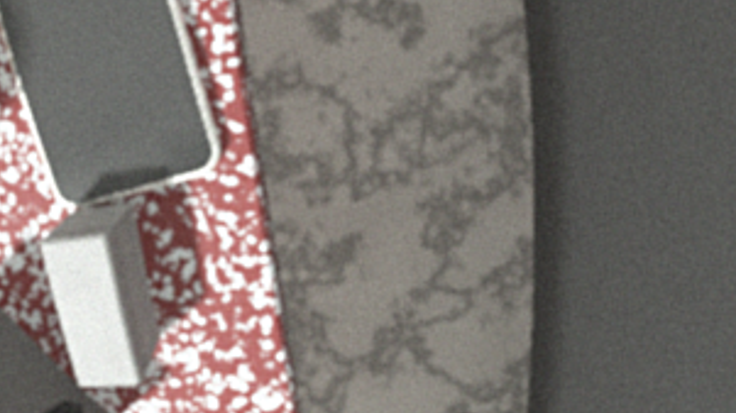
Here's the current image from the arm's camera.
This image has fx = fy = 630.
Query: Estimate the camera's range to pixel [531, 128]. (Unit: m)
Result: 0.897 m.
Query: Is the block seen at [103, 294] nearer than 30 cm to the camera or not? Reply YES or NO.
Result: YES
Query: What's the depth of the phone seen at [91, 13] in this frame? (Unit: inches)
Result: Approximately 8.4 in.
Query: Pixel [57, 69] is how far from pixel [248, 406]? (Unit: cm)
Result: I'd say 17.2 cm.
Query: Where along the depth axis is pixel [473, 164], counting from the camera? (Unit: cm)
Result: 90.7 cm or so.
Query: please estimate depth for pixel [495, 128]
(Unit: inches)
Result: Looks like 35.2 in.
